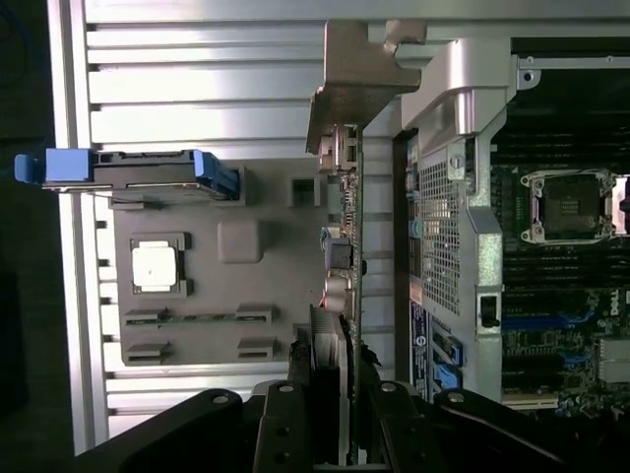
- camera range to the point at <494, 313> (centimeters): 24.1
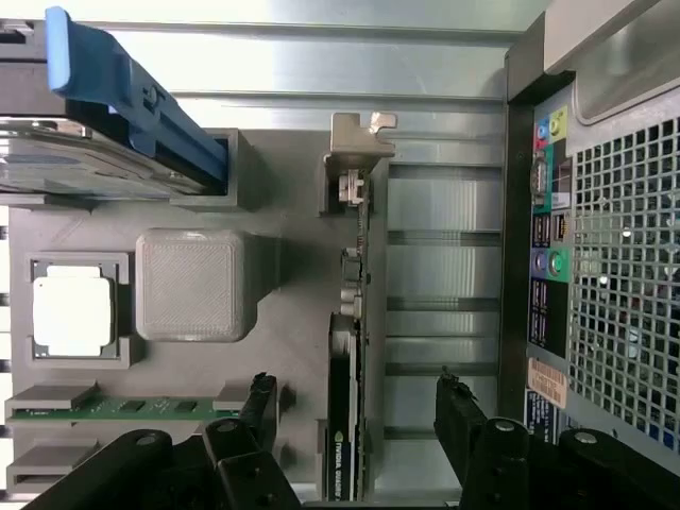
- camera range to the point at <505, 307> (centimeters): 23.6
